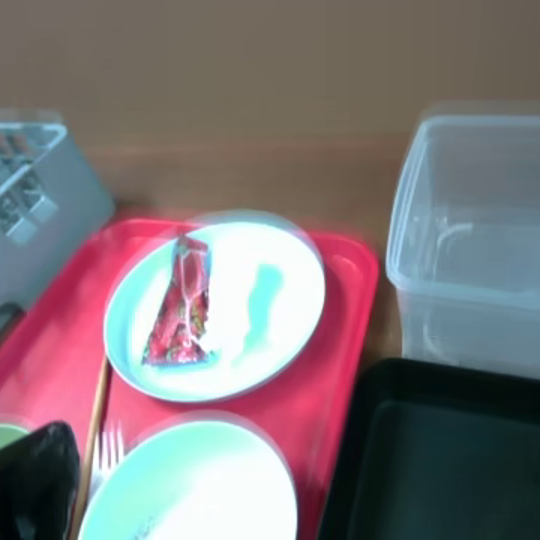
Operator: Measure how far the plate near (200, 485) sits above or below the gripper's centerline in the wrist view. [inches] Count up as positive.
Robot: -6.9
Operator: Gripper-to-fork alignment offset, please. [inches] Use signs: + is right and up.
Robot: -5.6, -7.3
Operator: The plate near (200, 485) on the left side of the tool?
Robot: yes
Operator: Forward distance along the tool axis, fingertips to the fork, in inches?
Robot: 7.3
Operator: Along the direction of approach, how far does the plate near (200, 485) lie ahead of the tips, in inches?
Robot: 5.7
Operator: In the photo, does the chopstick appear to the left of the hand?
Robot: yes
